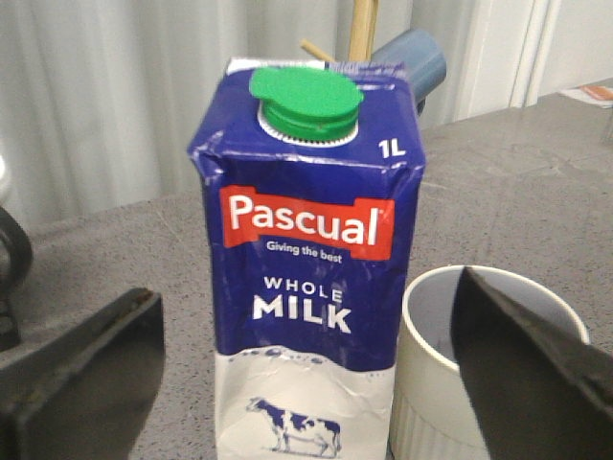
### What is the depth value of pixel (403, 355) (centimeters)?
21 cm

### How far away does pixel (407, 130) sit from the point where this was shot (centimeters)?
14 cm

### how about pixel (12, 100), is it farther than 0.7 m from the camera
no

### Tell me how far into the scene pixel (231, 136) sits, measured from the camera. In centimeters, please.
14 cm

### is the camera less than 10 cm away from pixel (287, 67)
no

